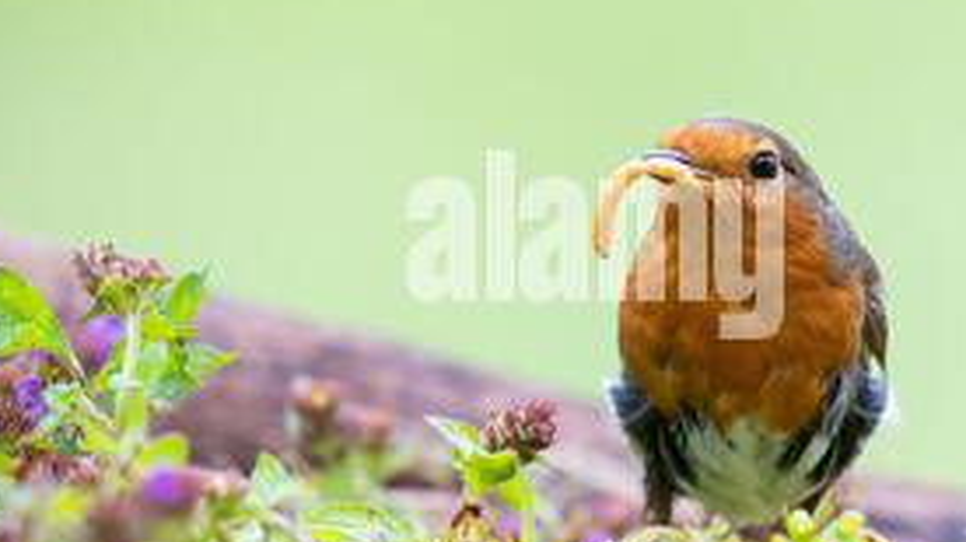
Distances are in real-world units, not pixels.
The straight-line distance between the spot at pixel [782, 333] and the spot at pixel [484, 463] is 22.4 cm.
The straight-line distance between the spot at pixel [26, 417] and the bird seen at [743, 382] is 25.9 cm.
Measured from the camera, the bird seen at [743, 382] is 85.5 cm away.
